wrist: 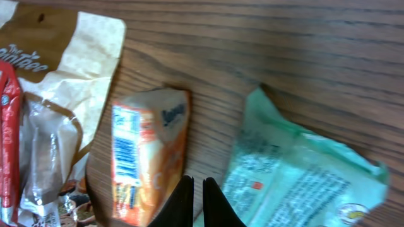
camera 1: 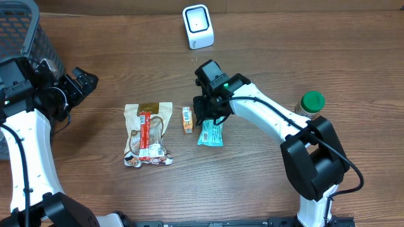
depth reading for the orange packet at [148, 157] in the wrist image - 4 inches
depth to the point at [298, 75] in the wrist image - 5 inches
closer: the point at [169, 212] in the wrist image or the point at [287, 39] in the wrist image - The point at [169, 212] in the wrist image
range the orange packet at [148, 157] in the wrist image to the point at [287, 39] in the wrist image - 4 inches
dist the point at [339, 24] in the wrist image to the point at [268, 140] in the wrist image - 3 inches
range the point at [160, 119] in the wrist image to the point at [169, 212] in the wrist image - 2 inches
